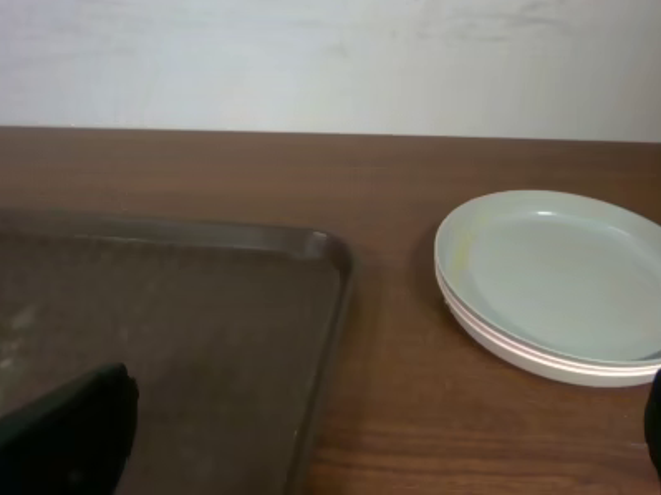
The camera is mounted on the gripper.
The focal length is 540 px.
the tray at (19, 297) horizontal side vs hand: left
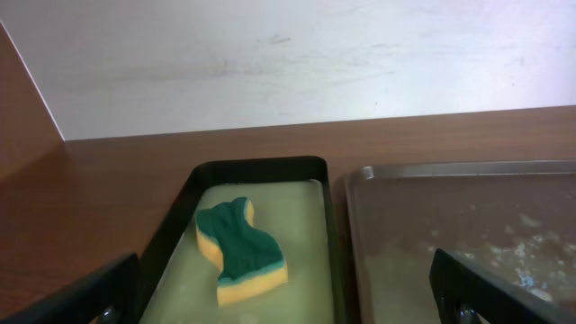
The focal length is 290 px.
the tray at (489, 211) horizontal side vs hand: right
